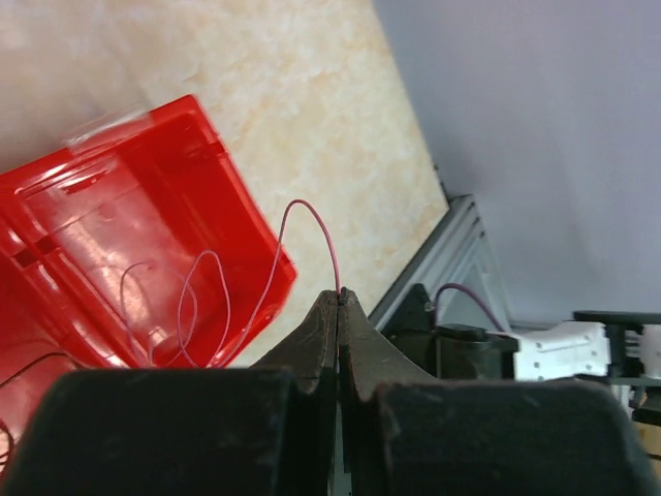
Am I right that the point at <398, 208> is closer to the camera than the point at <432, 360>, or not? True or false?

false

Compute the depth of the point at <457, 308> in camera coordinates. Answer in cm. Just the number.

63.0

What's the distance to the point at <274, 23> from the camera position (cm)? Just the number.

38.9

how about the point at <606, 70>, is it farther than 20 centimetres from the camera
True or false?

true

